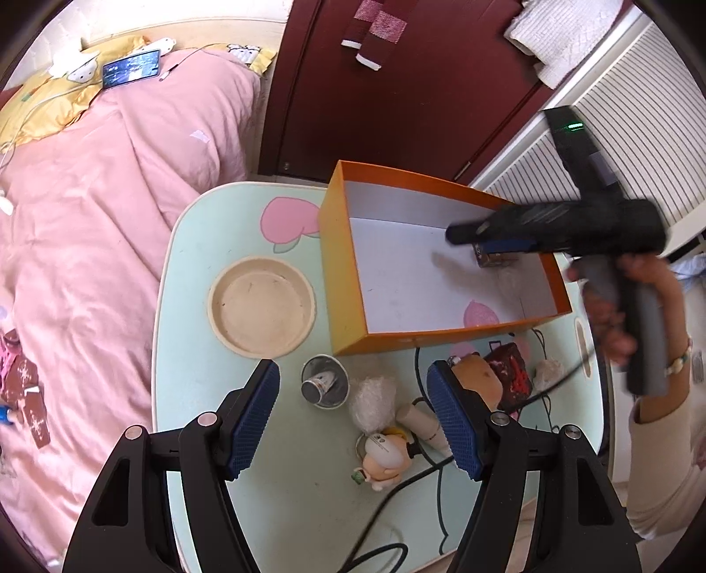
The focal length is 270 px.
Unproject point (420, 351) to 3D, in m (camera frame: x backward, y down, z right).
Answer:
(-0.216, 0.046, 0.058)

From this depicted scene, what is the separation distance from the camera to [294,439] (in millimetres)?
161

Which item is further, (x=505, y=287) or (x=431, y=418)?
(x=505, y=287)

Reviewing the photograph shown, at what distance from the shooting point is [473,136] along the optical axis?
76.0 centimetres

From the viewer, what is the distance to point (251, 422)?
7.8cm

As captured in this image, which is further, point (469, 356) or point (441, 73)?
point (441, 73)

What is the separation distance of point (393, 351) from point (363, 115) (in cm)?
78.6

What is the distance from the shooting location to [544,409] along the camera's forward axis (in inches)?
9.50

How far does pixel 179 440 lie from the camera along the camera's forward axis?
5.8 centimetres

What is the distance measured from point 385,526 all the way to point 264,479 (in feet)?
0.327

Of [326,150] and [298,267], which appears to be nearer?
[298,267]

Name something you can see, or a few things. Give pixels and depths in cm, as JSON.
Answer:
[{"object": "orange box", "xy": [399, 339], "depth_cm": 16.0}, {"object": "beige plate", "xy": [262, 304], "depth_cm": 19.7}, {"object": "mint-green table", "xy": [185, 352], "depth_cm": 15.7}]

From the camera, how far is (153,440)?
0.060 m

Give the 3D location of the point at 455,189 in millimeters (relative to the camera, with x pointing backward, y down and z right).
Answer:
(-219, -95, 94)

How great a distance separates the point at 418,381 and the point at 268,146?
0.890 metres

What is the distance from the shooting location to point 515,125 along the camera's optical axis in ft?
2.186

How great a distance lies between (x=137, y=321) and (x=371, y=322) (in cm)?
24.0

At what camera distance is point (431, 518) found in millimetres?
161
